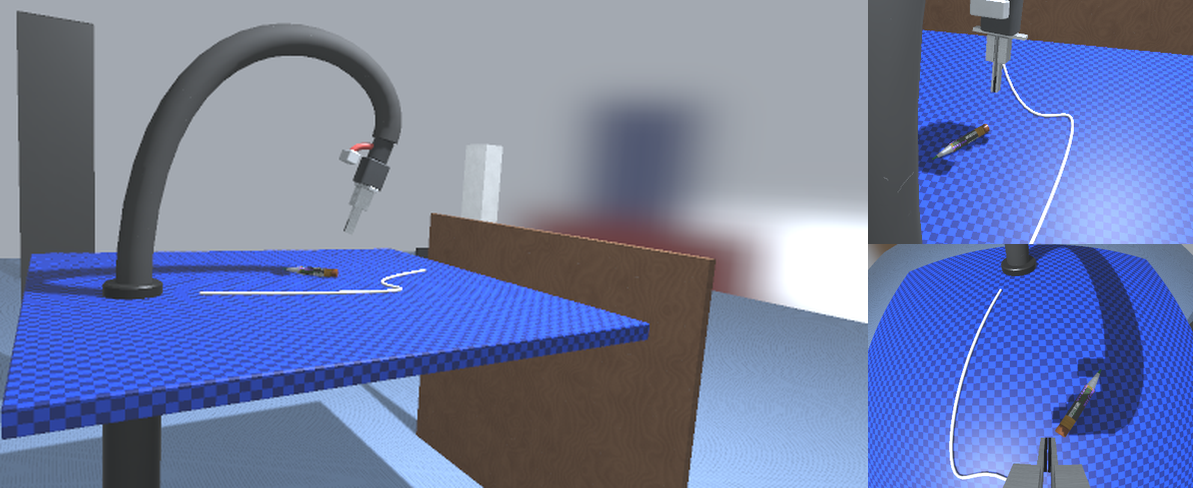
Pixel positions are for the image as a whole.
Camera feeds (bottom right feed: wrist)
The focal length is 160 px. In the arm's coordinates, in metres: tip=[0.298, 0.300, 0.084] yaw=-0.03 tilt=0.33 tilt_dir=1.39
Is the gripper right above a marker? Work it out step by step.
Marker: pixel (1078, 407)
Spot straight below the gripper: (1044, 441)
Offset right in the image ≈ 0.046 m
Offset up in the image ≈ 0.048 m
Image right, in the arm's axes = (cos(yaw), sin(yaw)) = (cos(-0.03), sin(-0.03)) = (1.000, -0.030)
Image up, in the arm's axes = (-sin(yaw), cos(yaw)) = (0.030, 1.000)
Move = offset right × image right + offset up × image up = 0.046 × (1.000, -0.030) + 0.048 × (0.030, 1.000) = (0.047, 0.047) m
Goal = tip + move = (0.298, 0.300) + (0.047, 0.047) = (0.345, 0.347) m
Length of the move = √(0.047² + 0.047²) = 0.066 m
Lined up (within 0.02 m)? 0.066 ≥ 0.02, so no
